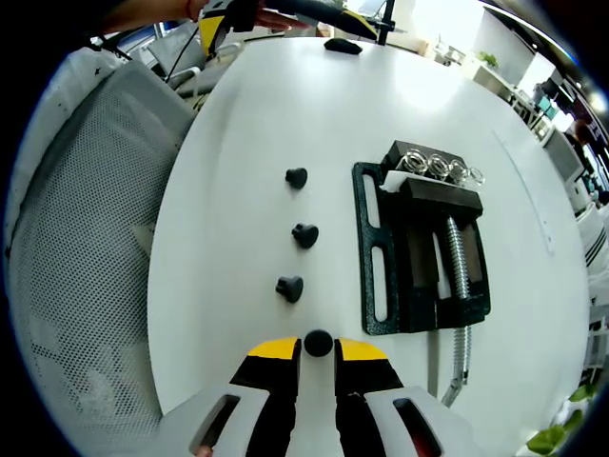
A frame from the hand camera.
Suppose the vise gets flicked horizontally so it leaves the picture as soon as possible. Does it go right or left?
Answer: right
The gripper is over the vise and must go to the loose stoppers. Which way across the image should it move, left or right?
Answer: left
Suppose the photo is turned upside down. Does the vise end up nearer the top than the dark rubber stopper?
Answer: no
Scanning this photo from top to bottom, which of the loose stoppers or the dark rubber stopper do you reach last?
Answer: the dark rubber stopper
